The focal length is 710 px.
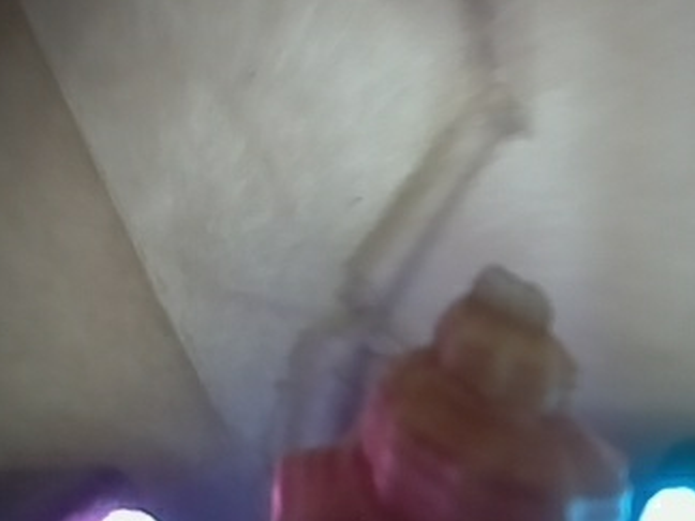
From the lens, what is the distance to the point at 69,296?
0.276 feet

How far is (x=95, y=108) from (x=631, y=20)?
2.46 inches

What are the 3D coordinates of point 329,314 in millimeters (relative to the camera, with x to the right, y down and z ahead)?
(-2, 6, 81)

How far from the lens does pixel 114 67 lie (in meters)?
0.083

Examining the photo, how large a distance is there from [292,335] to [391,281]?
0.042ft

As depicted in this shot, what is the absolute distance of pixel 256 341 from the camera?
0.082m

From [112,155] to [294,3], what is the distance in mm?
28

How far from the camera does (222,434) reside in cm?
8.3

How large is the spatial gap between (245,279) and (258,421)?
17 mm

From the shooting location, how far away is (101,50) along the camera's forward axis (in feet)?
0.271

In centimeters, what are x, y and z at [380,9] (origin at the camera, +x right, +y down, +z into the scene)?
(0.4, -2.8, 8.0)

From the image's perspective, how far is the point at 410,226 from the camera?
3.17 inches

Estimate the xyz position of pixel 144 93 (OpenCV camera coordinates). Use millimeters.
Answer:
(-24, -19, 82)

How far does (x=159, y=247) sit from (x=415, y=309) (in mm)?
30

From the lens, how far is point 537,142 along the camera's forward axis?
7.9 centimetres

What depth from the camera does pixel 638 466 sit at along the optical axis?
0.080 metres

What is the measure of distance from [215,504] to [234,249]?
3.0cm

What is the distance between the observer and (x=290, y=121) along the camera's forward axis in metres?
0.081
